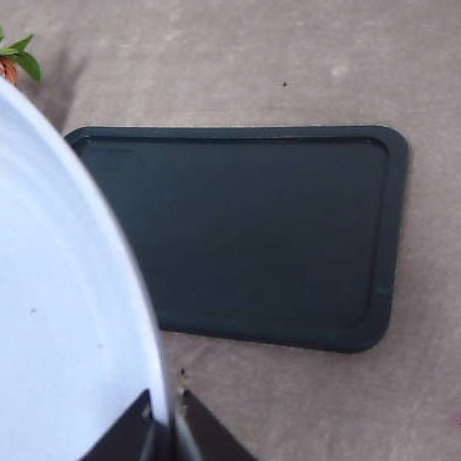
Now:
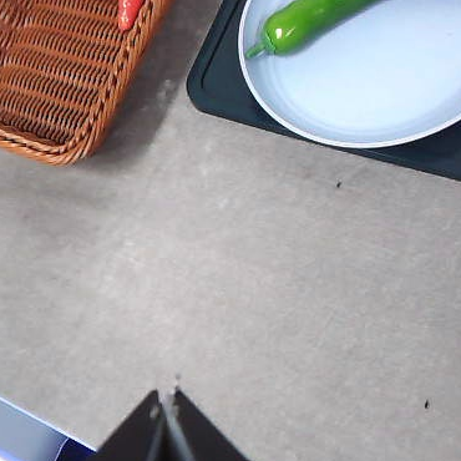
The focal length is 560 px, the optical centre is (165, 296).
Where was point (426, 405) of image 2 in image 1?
out of view
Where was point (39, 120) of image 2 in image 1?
out of view
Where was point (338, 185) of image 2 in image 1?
[186, 370]
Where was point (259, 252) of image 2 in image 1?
out of view
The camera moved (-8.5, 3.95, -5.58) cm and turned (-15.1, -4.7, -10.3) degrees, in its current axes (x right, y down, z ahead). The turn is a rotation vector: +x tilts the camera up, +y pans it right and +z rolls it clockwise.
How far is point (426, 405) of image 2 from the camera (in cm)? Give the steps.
Match in image 1: out of view, so can't triangulate
Estimated depth ≈ 36.4 cm
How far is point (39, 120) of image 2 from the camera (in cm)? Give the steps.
Match in image 1: out of view, so can't triangulate
Estimated depth ≈ 50.3 cm
